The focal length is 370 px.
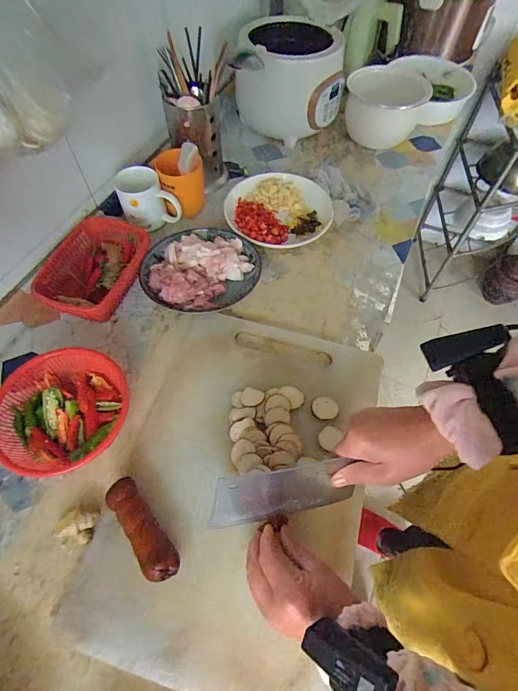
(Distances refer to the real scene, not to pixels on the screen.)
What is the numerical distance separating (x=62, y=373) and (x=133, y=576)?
0.943ft

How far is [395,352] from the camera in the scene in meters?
1.72

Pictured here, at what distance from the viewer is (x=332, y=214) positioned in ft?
2.30

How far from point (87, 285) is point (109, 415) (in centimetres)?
22.7

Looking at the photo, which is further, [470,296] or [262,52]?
[470,296]

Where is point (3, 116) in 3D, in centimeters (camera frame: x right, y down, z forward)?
(-28.5, -25.5, 41.4)

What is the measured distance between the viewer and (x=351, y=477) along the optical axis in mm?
380

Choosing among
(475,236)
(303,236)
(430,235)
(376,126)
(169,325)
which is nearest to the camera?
(169,325)

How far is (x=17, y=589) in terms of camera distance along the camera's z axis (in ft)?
1.40

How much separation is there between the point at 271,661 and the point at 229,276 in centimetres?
51.7

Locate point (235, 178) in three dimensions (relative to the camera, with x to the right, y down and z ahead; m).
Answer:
(-0.051, -0.362, 0.807)

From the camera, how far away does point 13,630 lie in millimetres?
408

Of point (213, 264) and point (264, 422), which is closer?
point (264, 422)

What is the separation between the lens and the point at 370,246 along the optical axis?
28.10 inches

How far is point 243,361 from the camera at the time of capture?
1.848ft

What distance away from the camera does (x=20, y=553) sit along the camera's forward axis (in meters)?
0.44

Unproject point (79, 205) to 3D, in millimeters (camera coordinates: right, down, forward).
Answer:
(-313, -244, 648)

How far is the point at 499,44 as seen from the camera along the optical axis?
1.13 metres

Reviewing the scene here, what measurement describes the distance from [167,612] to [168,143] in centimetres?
78.1

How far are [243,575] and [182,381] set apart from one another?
26.1 centimetres

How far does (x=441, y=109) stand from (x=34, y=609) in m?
1.20

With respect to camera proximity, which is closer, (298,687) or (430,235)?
(298,687)

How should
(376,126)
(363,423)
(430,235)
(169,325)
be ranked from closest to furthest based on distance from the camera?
(363,423) → (169,325) → (376,126) → (430,235)
